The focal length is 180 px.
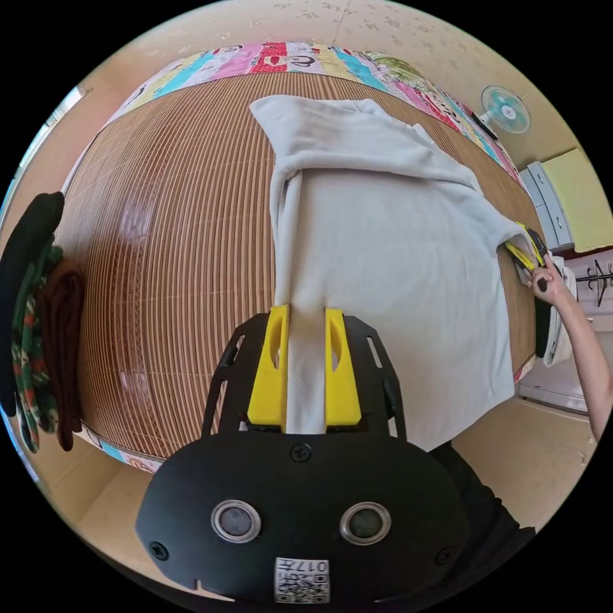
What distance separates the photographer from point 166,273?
0.171 metres

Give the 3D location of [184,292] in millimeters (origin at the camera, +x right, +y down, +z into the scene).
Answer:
(-141, -23, 174)

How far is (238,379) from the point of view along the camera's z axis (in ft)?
0.243

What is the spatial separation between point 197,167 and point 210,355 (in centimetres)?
25.7

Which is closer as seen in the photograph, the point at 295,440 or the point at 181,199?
the point at 295,440

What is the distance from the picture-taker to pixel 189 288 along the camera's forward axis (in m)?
0.176

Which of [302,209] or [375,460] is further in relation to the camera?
[302,209]

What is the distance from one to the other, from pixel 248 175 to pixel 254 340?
214mm

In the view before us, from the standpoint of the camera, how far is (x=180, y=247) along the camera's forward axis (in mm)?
175

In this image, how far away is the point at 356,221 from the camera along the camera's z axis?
0.145 m

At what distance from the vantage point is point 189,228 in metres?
0.175

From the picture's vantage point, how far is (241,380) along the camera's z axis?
74 millimetres

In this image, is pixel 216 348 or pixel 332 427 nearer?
pixel 332 427

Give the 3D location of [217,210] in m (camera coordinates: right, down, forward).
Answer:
(-0.112, -0.123, 0.181)

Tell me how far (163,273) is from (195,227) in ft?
0.222

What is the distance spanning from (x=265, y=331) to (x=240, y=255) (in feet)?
0.391

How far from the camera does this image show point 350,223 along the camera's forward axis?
0.473 ft

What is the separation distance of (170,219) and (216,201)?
6.7cm

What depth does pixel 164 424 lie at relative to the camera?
6.50 inches

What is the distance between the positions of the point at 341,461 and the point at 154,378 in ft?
0.796

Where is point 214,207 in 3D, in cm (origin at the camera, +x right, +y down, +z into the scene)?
(-11.6, -12.7, 18.0)
